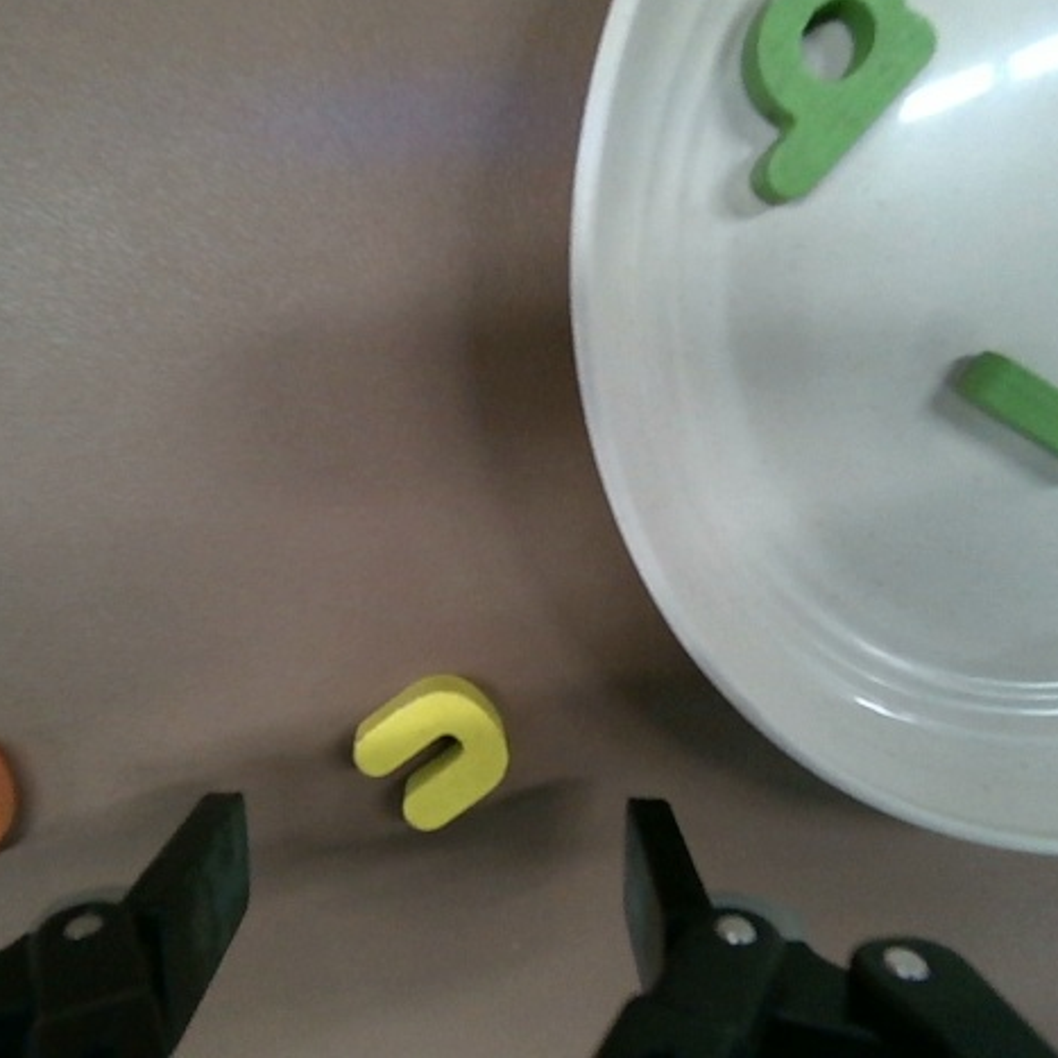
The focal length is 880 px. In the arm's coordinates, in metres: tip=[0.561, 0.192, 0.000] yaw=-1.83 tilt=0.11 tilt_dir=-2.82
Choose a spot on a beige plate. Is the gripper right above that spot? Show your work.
Beige plate: pixel (855, 583)
Spot straight below the gripper: (441, 825)
Offset right in the image: about 0.075 m
Offset up in the image: about 0.047 m
Image right, in the arm's axes = (cos(yaw), sin(yaw)) = (cos(-1.83), sin(-1.83)) = (-0.256, -0.967)
Image up, in the arm's axes = (-sin(yaw), cos(yaw)) = (0.967, -0.256)
Move = offset right * image right + offset up * image up = 0.075 * (-0.256, -0.967) + 0.047 * (0.967, -0.256) = (0.026, -0.085) m
New position = tip + move = (0.561, 0.192) + (0.026, -0.085) = (0.587, 0.107) m
Distance to move = sqrt(0.026^2 + (-0.085)^2) = 0.089 m
Lined up (within 0.02 m)? 0.089 >= 0.02, so no
